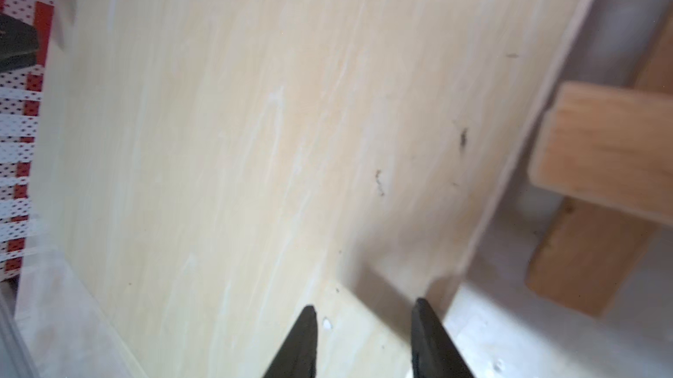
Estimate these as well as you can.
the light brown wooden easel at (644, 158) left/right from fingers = right by 52 millimetres
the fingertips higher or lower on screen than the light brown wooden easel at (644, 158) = lower
